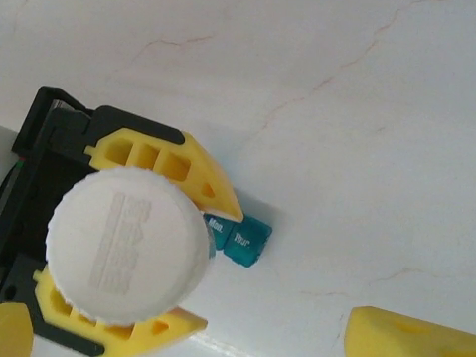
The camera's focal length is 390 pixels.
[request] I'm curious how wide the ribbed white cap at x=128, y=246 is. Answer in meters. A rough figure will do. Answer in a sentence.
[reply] Edge to edge, the ribbed white cap at x=128, y=246 spans 0.04 m.
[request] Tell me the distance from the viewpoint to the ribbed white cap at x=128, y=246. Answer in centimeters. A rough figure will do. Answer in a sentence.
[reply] The camera sees the ribbed white cap at x=128, y=246 at a depth of 10 cm.
